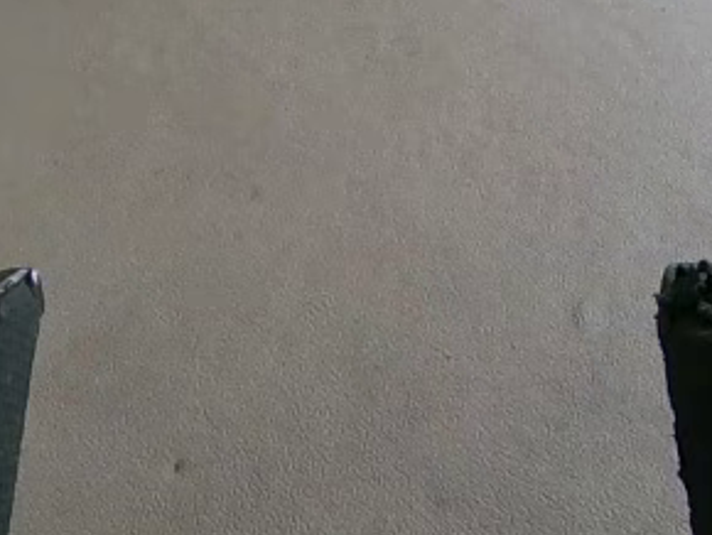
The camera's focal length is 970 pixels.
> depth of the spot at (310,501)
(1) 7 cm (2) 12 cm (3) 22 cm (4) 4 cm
(2)
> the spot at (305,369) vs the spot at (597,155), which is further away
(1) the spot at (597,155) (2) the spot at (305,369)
(1)
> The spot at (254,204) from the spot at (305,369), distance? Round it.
3 cm
